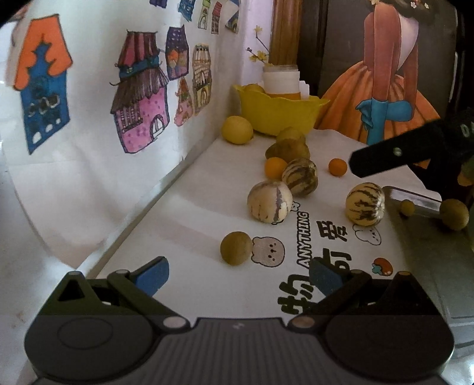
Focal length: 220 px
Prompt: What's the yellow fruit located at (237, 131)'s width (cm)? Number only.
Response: 6.0

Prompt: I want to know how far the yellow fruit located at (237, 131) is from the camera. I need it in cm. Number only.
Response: 39.1

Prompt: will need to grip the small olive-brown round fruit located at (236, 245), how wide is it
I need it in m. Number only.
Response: 0.029

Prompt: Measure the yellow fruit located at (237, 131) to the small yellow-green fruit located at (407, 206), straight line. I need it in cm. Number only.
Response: 32.0

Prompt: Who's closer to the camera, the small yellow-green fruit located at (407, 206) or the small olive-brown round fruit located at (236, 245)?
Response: small olive-brown round fruit

